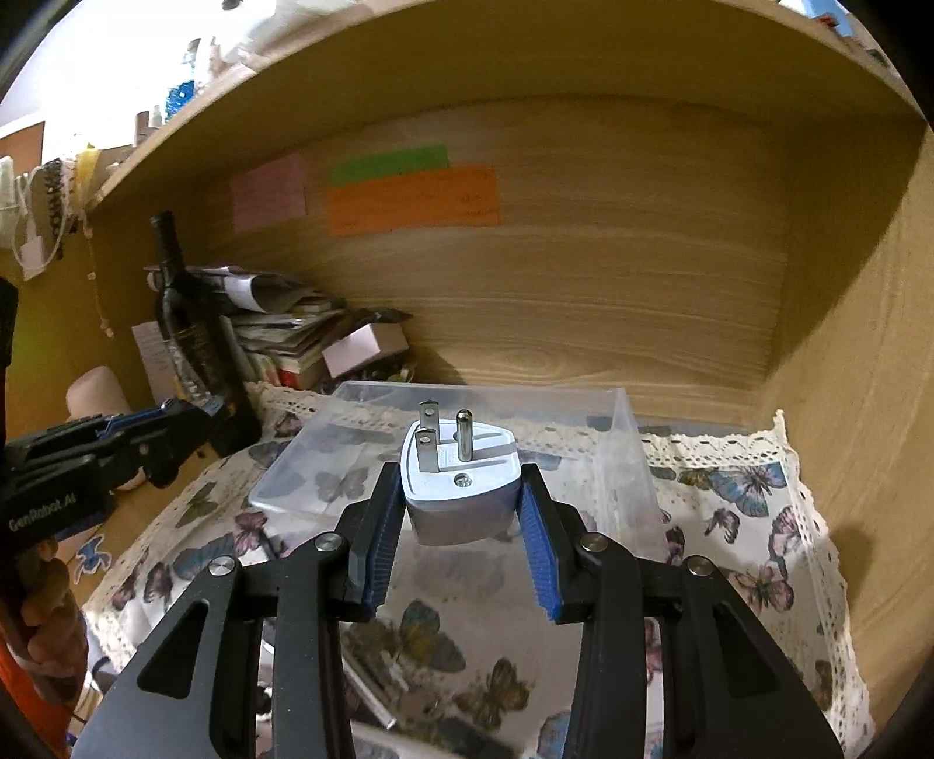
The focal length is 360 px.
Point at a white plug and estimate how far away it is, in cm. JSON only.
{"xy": [462, 470], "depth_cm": 10.9}
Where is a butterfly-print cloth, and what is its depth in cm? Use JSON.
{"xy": [465, 636], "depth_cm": 18.6}
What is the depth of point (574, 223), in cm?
30.7
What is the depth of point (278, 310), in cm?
37.3
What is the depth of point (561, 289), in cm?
34.5
